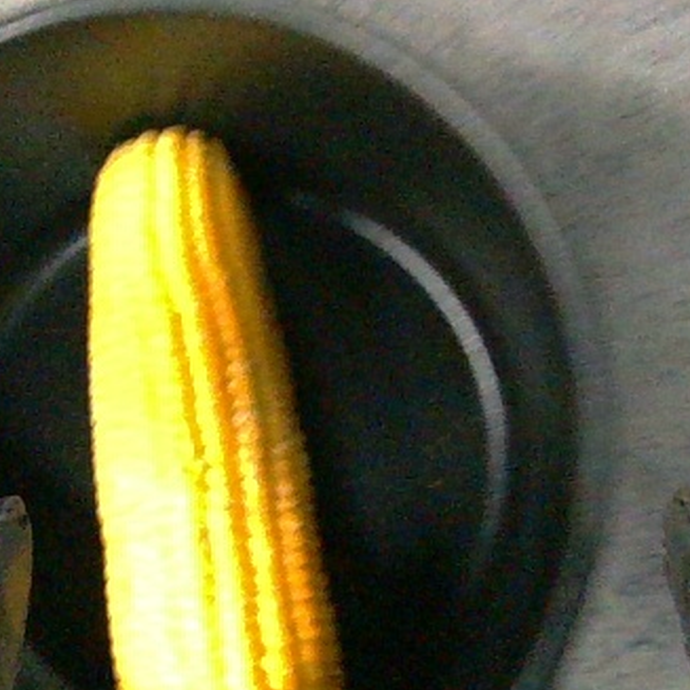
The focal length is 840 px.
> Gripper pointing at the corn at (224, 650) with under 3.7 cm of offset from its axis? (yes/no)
No
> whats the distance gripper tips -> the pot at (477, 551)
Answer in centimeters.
11.7
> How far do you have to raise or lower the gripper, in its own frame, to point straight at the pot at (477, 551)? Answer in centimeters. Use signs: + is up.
-8.0
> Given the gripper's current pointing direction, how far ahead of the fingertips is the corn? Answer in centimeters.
4.2
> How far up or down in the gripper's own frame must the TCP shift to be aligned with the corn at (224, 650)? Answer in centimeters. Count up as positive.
-7.6
